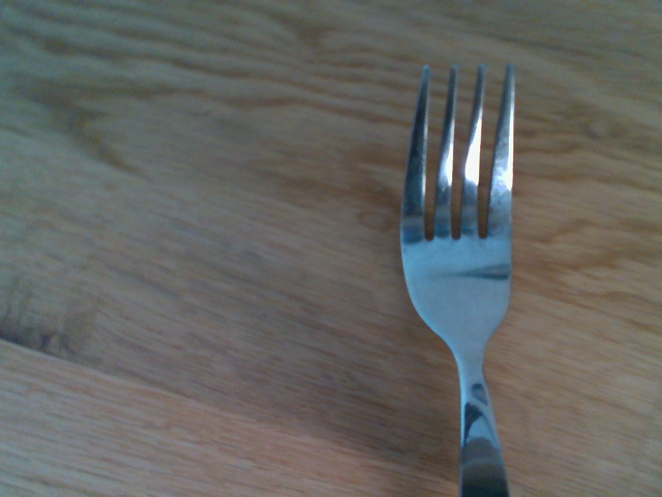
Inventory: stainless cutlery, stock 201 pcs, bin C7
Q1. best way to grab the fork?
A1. By the handle, avoiding the tines

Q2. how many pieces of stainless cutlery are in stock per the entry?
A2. 201 pcs

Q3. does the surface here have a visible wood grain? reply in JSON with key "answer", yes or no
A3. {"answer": "yes"}

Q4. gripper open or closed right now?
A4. Can't tell, no gripper fingers are visible in the photo.

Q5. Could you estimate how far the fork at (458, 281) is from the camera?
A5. 160mm.

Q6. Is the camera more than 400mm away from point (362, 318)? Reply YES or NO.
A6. NO.

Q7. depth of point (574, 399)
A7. 163mm.

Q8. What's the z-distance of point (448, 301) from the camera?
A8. 159mm.

